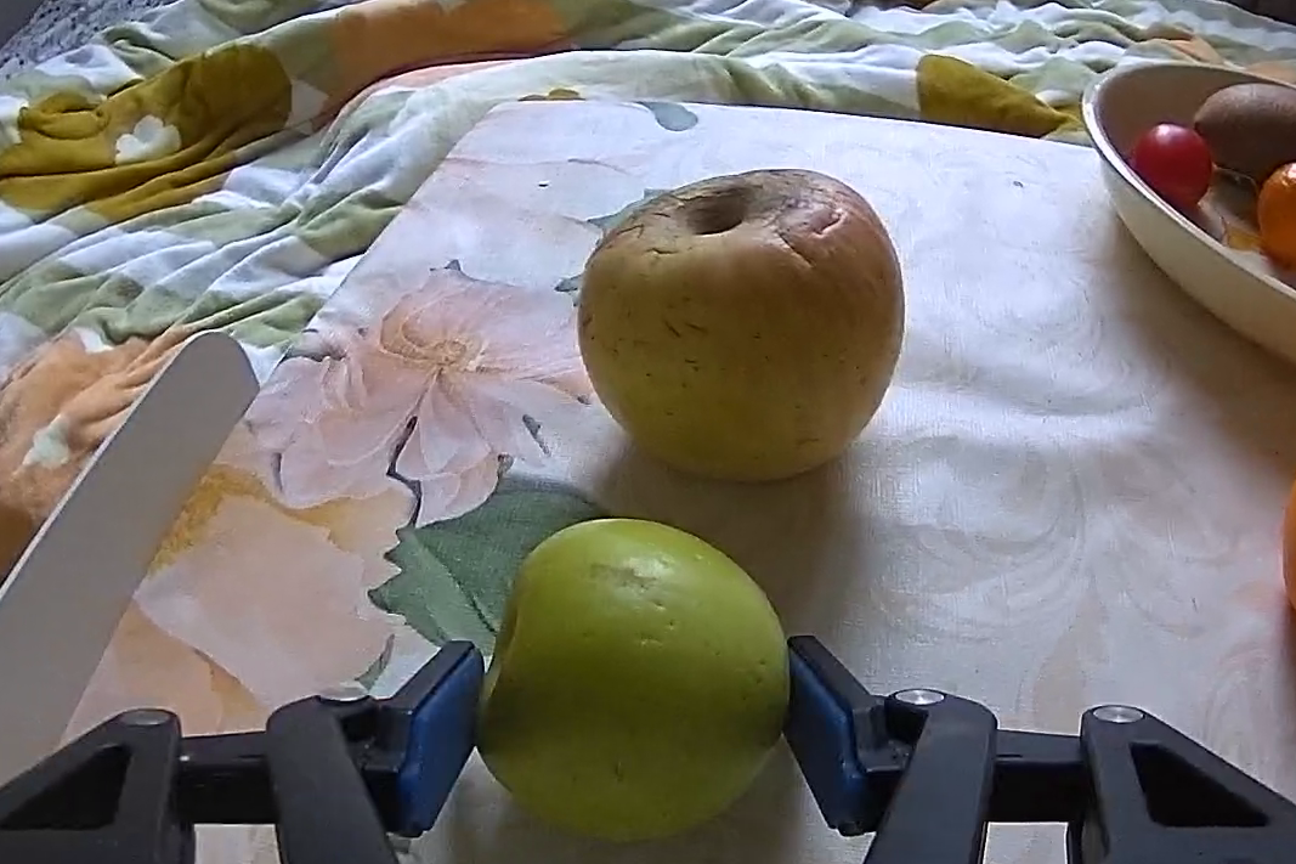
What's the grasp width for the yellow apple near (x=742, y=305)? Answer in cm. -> 6.5cm.
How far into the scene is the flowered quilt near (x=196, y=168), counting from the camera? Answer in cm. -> 74.5cm.
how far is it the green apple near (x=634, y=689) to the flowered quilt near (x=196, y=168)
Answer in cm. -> 80.5cm.
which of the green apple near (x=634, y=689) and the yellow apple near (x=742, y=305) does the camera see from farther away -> The yellow apple.
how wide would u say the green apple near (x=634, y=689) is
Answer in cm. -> 4.3cm.
